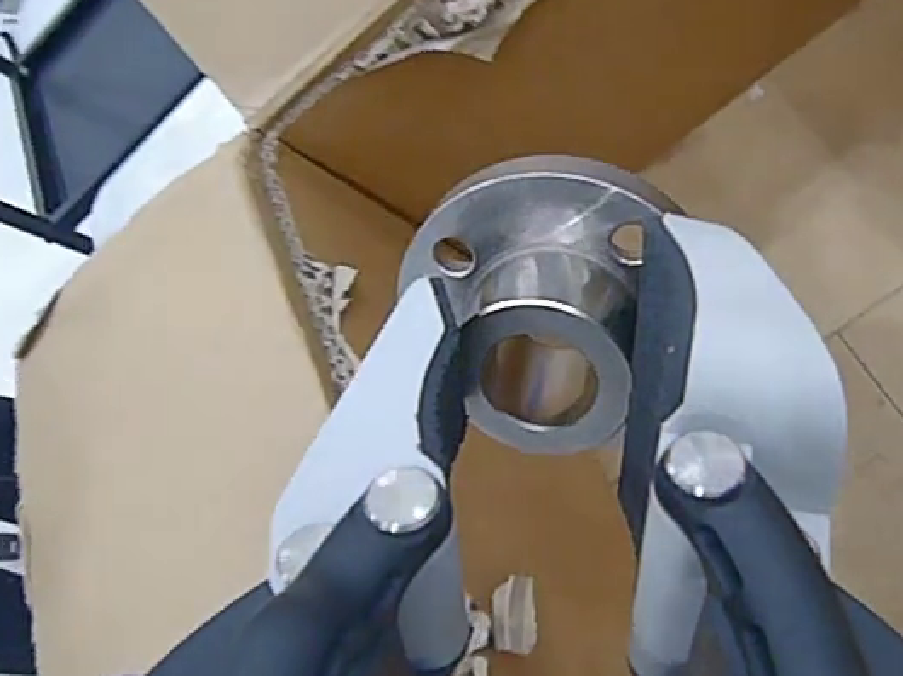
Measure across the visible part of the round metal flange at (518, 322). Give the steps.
True size: about 4.4 cm
Edges: (490, 435), (560, 156)
Apparent size = sqrt((560 - 490)^2 + (435 - 156)^2) = 288 px
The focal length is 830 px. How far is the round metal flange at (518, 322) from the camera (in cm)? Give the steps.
Depth = focal length * true size / apparent size = 830 * 4.4 / 288 = 12.7 cm
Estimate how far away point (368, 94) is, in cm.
28.0
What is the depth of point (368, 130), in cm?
29.2
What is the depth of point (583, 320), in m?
0.12
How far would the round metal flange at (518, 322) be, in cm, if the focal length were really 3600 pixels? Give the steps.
Depth = focal length * true size / apparent size = 3600 * 4.4 / 288 = 55.0 cm
